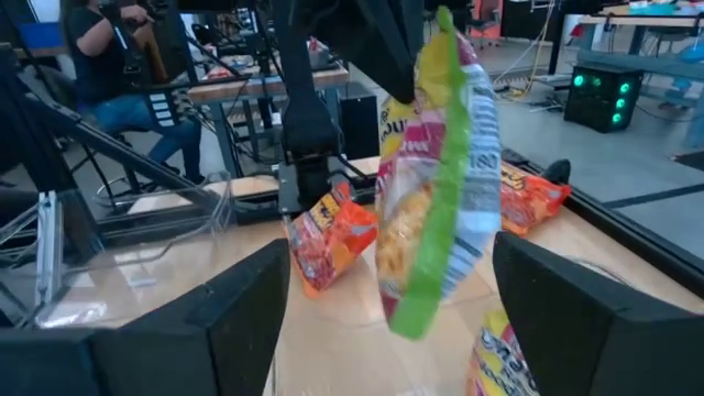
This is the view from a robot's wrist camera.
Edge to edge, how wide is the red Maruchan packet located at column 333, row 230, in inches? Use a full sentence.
The red Maruchan packet located at column 333, row 230 is approximately 4.3 inches in width.
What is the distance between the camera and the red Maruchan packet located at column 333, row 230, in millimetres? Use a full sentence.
The camera is separated from the red Maruchan packet located at column 333, row 230 by 437 millimetres.
